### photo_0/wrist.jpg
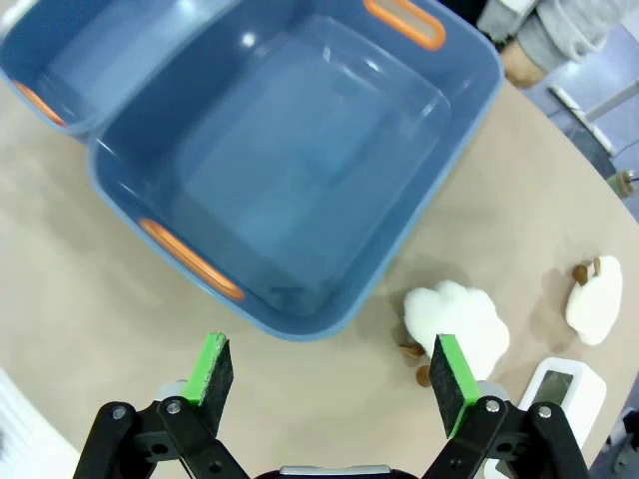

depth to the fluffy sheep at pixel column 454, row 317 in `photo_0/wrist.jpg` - 258 mm
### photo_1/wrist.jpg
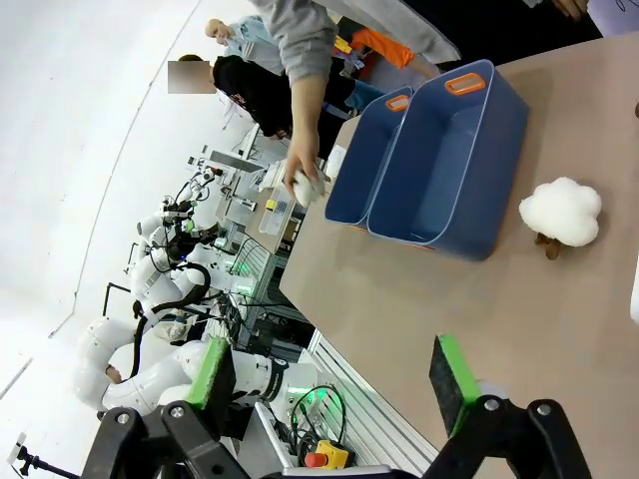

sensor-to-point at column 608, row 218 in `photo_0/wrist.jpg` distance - 338 mm
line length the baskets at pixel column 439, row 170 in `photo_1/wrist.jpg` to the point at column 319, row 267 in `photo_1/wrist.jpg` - 443 mm
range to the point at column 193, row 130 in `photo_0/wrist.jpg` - 291 mm
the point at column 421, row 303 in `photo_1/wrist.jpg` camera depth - 534 mm
